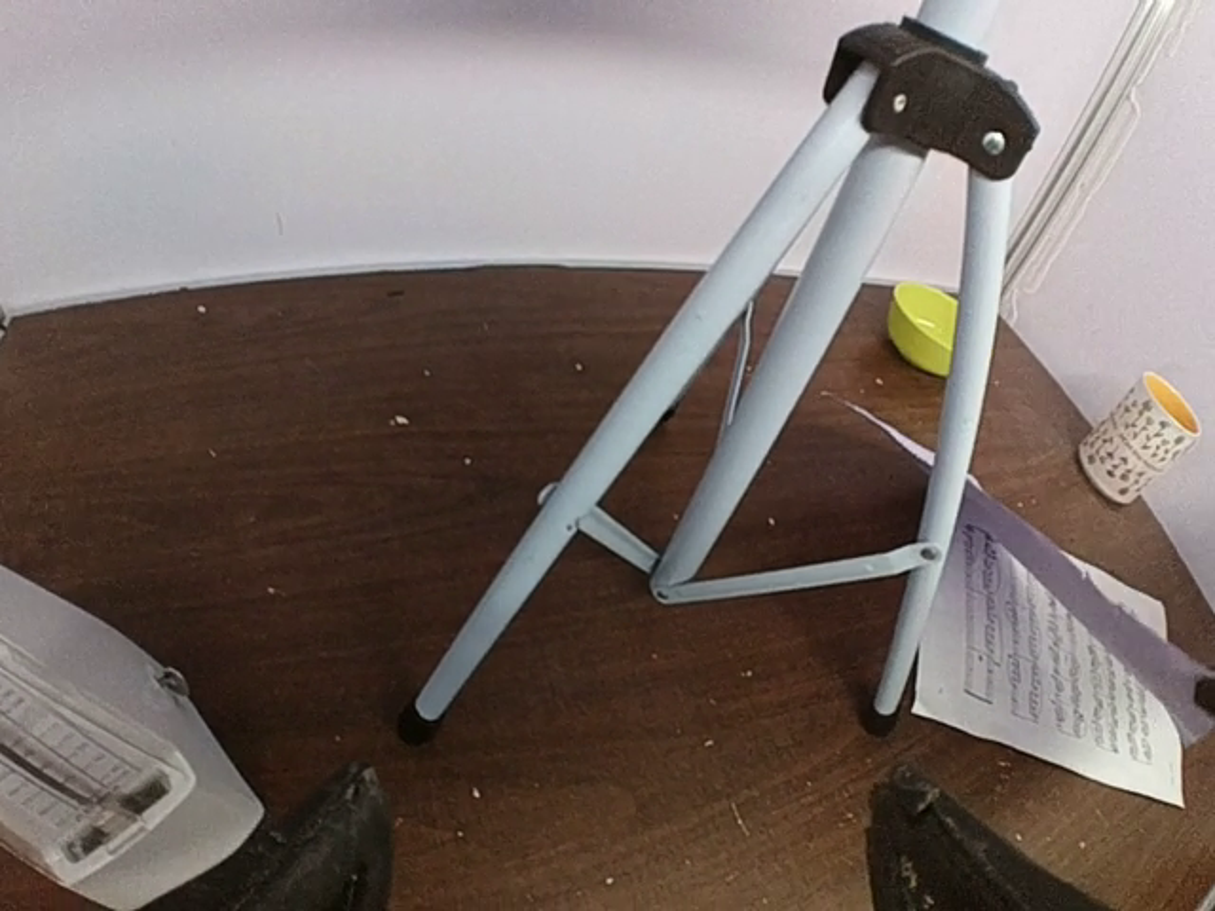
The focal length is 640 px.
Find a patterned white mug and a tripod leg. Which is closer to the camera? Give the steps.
Patterned white mug: pixel (1149, 427), depth ≈ 47.6 cm
Tripod leg: pixel (883, 175), depth ≈ 15.6 cm
Depths: 15.6 < 47.6
Closer: tripod leg
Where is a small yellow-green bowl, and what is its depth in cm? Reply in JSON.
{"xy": [931, 304], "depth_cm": 60.6}
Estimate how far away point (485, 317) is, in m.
0.48
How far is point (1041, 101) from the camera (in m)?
0.56
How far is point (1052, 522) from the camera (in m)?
0.49
